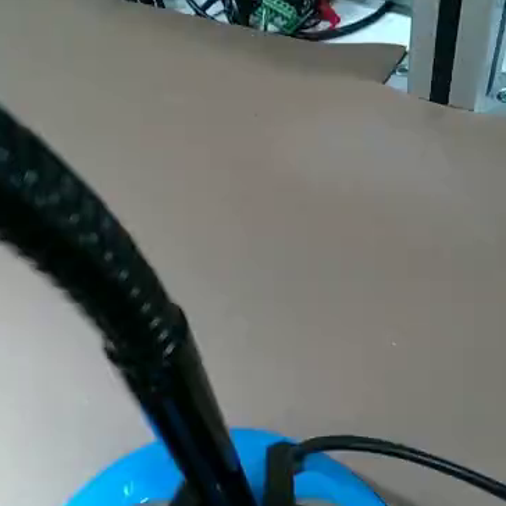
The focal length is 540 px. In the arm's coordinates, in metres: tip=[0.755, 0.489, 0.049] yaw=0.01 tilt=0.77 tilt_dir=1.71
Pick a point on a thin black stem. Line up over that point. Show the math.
Thin black stem: at (156, 344)
Where the gripper would land: (246, 471)
Gap right in the picture ~ 0.008 m (measured in the arm's xy plane; from this camera angle, the point appears left of the landing spot)
Gap up in the picture ~ -0.016 m (measured in the arm's xy plane; from this camera angle, the point appears above the landing spot)
Picture right, in the arm's axes = (cos(yaw), sin(yaw)) = (cos(0.01), sin(0.01)) = (1.000, 0.010)
Picture up, in the arm's axes = (-sin(yaw), cos(yaw)) = (-0.010, 1.000)
Move = gap right * picture right + gap up * picture up = 0.008 * (1.000, 0.010) + (-0.016) * (-0.010, 1.000) = (0.008, -0.016) m
New position = tip + move = (0.755, 0.489) + (0.008, -0.016) = (0.763, 0.473) m
Distance to move = sqrt(0.008**2 + (-0.016)**2) = 0.018 m
Lined up to begin with (within 0.02 m)? 0.018 < 0.02, so yes
